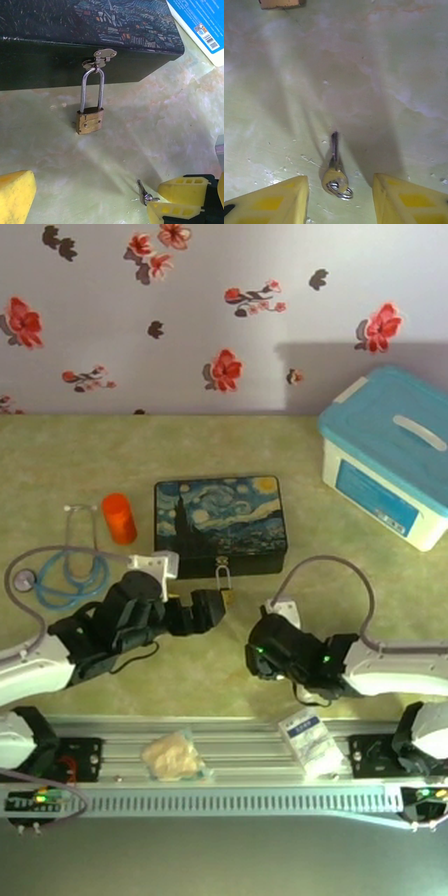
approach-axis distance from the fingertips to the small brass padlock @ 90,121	9.7 centimeters
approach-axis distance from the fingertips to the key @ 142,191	8.4 centimeters
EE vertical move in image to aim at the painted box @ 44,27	Up
